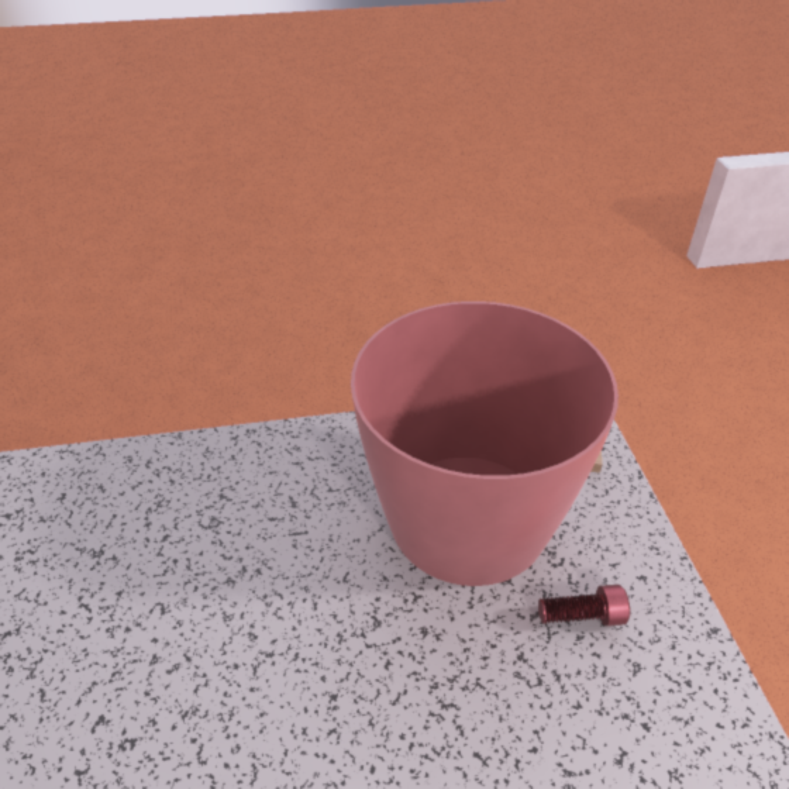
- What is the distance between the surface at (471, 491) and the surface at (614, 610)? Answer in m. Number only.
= 0.172
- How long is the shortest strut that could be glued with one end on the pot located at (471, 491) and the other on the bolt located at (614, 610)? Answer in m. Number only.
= 0.030
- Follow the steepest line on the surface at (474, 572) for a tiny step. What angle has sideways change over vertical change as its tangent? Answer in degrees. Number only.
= 12
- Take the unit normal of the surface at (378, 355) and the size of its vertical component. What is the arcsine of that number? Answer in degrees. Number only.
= 5
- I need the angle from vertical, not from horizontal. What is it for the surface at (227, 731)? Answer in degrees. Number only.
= 90
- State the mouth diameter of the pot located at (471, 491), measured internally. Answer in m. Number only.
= 0.190
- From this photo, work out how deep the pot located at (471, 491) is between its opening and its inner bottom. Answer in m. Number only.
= 0.163
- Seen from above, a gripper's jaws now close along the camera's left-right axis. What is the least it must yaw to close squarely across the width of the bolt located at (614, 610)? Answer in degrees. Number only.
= 85
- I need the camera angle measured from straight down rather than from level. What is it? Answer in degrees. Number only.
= 47
